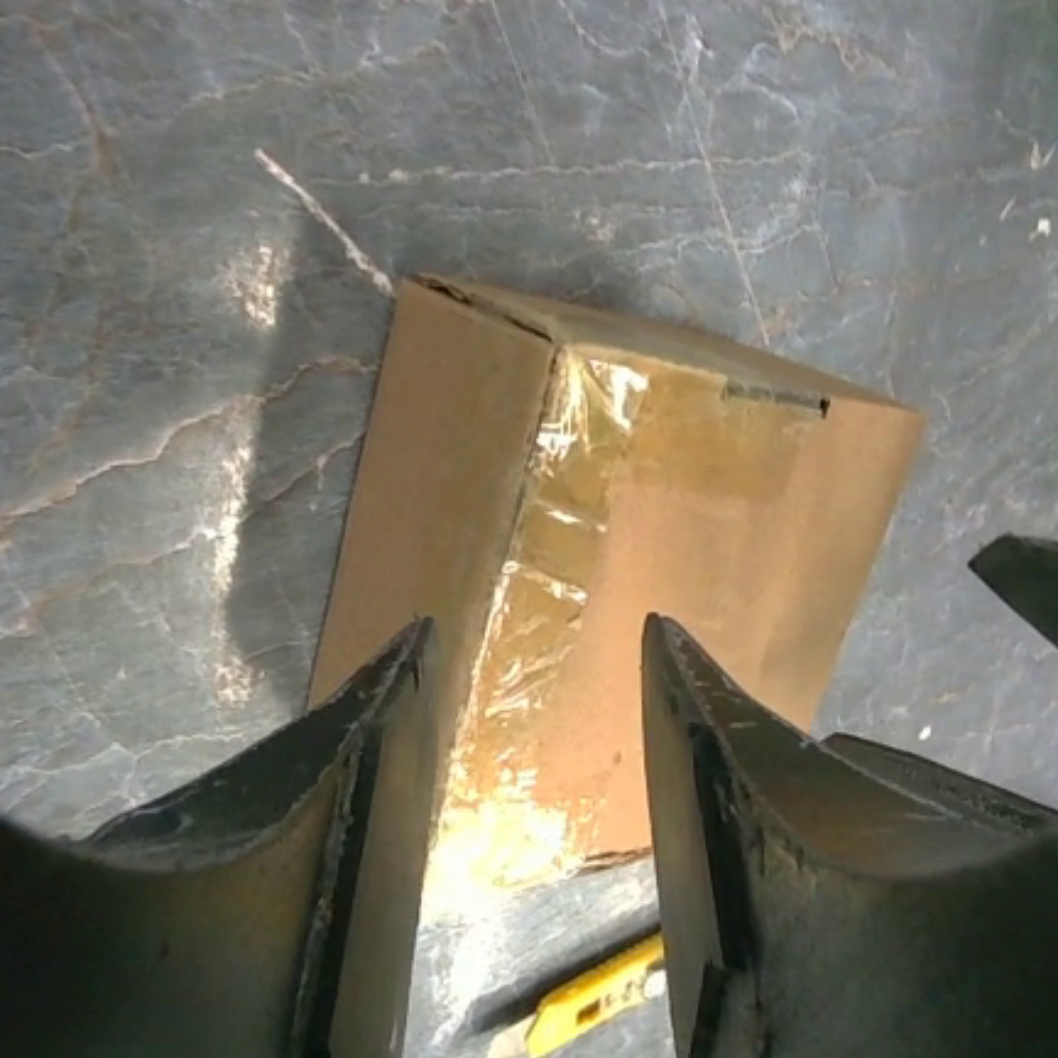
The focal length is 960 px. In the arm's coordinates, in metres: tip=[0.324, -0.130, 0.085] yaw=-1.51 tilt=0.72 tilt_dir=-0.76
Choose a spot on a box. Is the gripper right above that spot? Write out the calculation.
Box: pixel (576, 471)
Going straight down, the gripper lands at: (462, 583)
Offset right in the picture: about 0.017 m
Offset up in the picture: about 0.020 m
Picture right, in the arm's axes = (cos(yaw), sin(yaw)) = (cos(-1.51), sin(-1.51)) = (0.061, -0.998)
Picture up, in the arm's axes = (-sin(yaw), cos(yaw)) = (0.998, 0.061)
Move = offset right * picture right + offset up * picture up = 0.017 * (0.061, -0.998) + 0.020 * (0.998, 0.061) = (0.021, -0.016) m
Goal = tip + move = (0.324, -0.130) + (0.021, -0.016) = (0.345, -0.146) m
Length of the move = sqrt(0.021^2 + (-0.016)^2) = 0.026 m
Lined up (within 0.02 m)? 0.026 >= 0.02, so no
